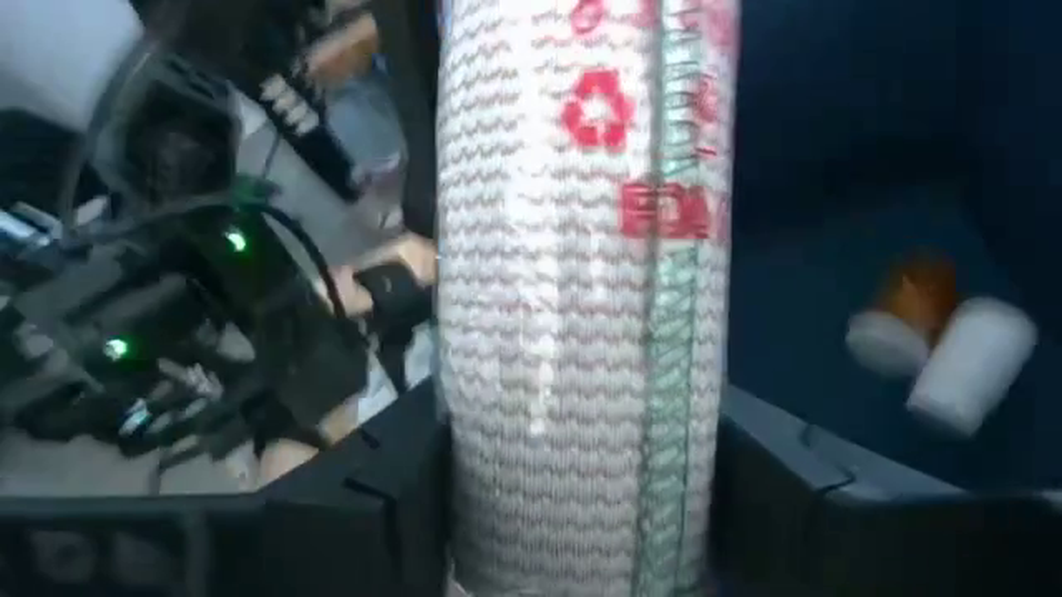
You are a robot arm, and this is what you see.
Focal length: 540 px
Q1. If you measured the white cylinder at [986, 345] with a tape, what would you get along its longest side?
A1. approx. 8.6 cm

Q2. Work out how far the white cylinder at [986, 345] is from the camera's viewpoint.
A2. approx. 31.2 cm

